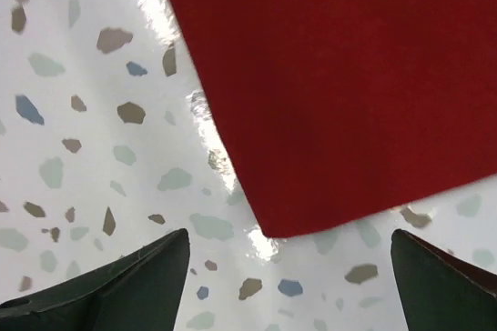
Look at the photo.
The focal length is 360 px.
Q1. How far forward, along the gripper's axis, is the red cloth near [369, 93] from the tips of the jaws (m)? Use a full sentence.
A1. Ignoring sideways offset, the red cloth near [369, 93] is ahead of the fingertips along the gripper's axis by 0.080 metres.

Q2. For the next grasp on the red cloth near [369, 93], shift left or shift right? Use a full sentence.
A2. With the gripper as reference, the red cloth near [369, 93] sits to the right.

